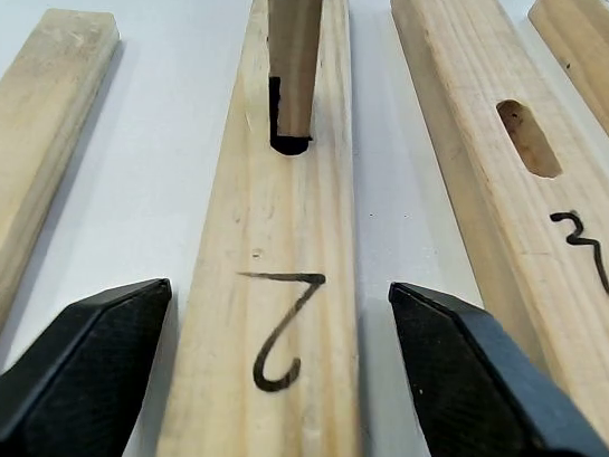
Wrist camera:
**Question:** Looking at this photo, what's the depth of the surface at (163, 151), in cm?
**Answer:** 12.8

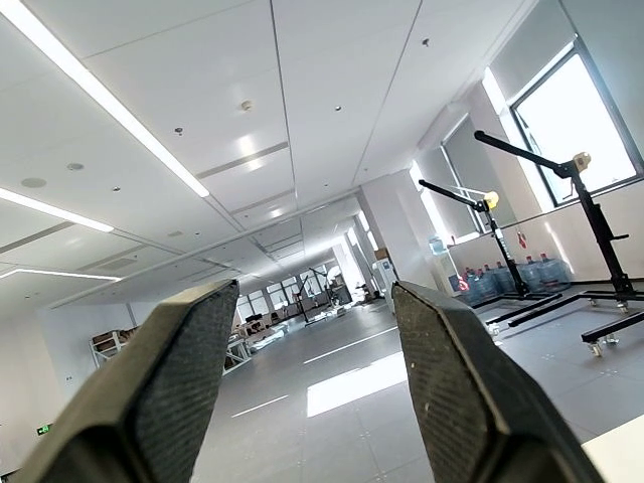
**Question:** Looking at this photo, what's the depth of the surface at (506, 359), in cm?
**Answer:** 6.0

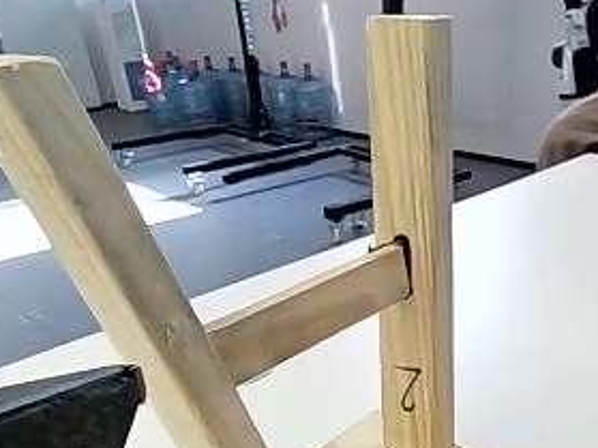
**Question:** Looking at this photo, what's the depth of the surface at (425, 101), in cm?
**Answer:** 22.5

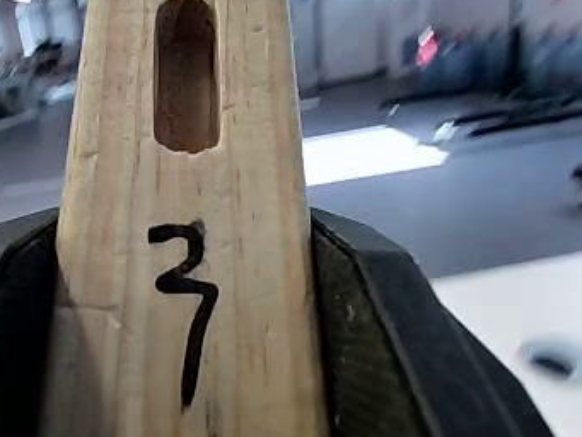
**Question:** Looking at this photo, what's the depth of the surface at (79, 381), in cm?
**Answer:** 6.8

